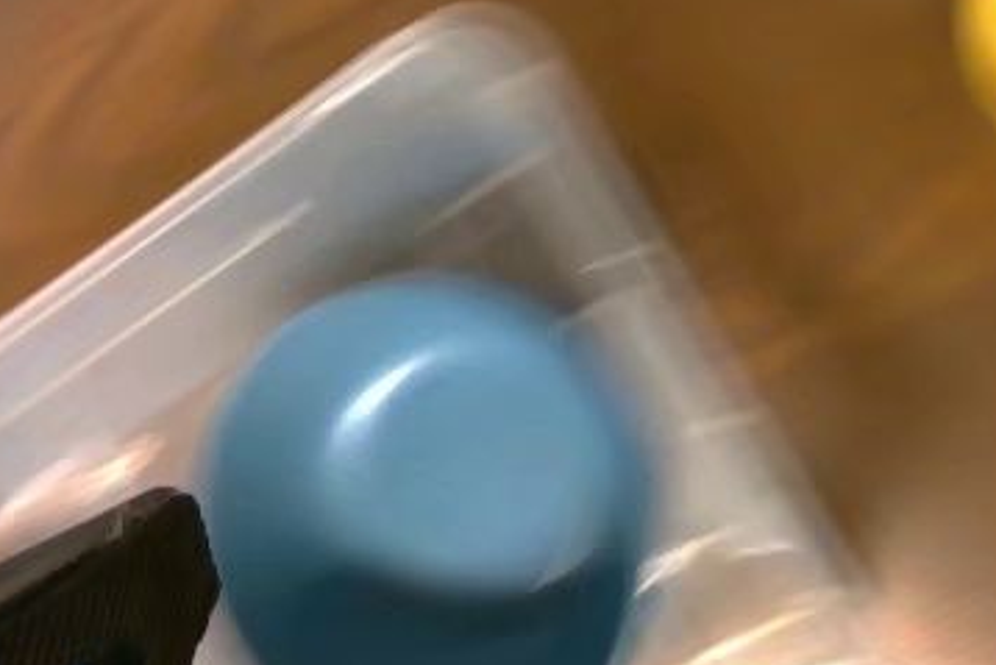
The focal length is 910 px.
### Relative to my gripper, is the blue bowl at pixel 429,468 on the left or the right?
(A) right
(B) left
B

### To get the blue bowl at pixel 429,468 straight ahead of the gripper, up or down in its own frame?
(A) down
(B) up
A

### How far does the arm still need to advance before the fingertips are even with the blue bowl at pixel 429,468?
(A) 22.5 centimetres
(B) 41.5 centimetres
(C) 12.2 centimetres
A

